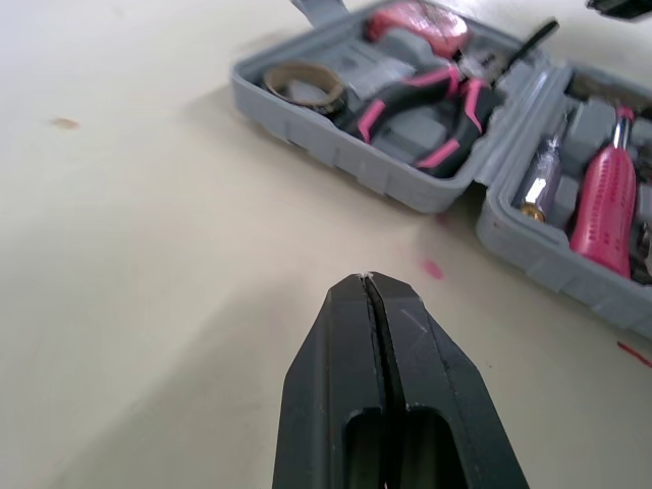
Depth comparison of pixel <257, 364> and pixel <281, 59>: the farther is pixel <281, 59>.
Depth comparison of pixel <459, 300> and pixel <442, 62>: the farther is pixel <442, 62>.
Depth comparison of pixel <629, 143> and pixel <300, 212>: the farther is pixel <629, 143>.
